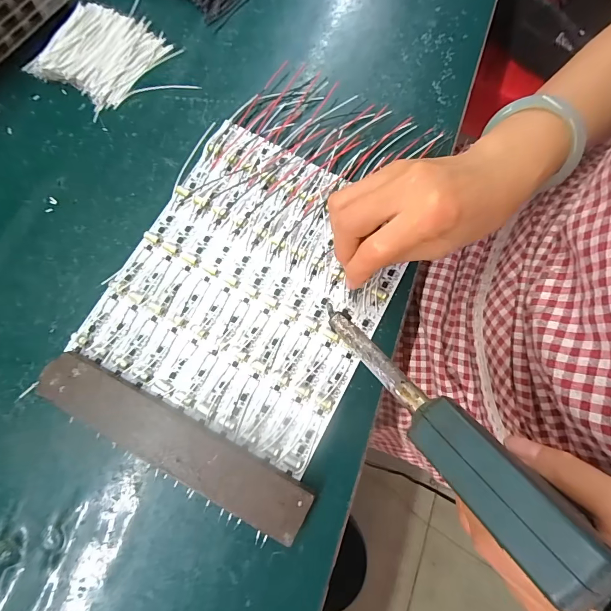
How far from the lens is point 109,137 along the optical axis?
12.12 inches

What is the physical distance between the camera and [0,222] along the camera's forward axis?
28.4 centimetres

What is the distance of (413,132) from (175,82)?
0.220 meters

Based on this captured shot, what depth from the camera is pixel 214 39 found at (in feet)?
1.104

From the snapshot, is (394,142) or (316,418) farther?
(394,142)

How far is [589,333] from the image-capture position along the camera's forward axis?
20.4 cm

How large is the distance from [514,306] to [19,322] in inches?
14.98

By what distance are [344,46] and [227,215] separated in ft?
0.656

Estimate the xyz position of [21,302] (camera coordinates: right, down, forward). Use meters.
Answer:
(-0.216, -0.002, 0.269)

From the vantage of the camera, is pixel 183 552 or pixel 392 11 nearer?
pixel 183 552

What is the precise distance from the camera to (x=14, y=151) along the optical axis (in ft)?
0.978

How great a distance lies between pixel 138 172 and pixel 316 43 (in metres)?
0.205

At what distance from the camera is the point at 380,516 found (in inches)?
37.45

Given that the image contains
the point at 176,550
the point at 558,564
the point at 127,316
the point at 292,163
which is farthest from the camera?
the point at 292,163

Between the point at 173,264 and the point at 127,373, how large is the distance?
0.088 m

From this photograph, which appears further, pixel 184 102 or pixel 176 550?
pixel 184 102

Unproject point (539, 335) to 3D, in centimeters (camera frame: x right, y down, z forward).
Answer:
(15.2, 1.9, 23.0)

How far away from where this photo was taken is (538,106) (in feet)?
0.808

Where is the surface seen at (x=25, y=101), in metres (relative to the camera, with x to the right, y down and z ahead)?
(-0.249, -0.181, 0.314)

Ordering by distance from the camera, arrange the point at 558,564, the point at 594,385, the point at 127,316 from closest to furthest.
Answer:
the point at 558,564 < the point at 594,385 < the point at 127,316

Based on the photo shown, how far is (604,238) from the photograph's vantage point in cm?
19.2

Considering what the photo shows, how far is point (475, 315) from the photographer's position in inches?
12.10

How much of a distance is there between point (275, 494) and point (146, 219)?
229 millimetres
